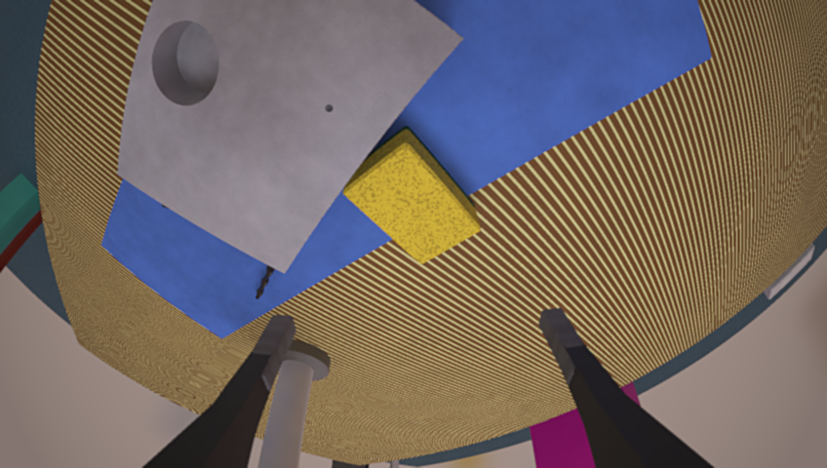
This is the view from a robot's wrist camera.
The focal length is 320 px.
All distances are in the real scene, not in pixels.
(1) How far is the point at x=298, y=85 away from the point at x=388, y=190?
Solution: 89 mm
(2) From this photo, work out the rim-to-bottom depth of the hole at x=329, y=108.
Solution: 4 mm
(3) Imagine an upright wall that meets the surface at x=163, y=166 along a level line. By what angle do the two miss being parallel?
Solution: 90 deg
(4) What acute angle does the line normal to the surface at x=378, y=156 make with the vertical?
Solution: 89 deg
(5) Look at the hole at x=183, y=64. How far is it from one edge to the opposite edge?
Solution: 50 mm
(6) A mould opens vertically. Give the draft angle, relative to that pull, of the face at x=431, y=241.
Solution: 90 deg
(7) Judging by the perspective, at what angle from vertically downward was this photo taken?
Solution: 39 deg
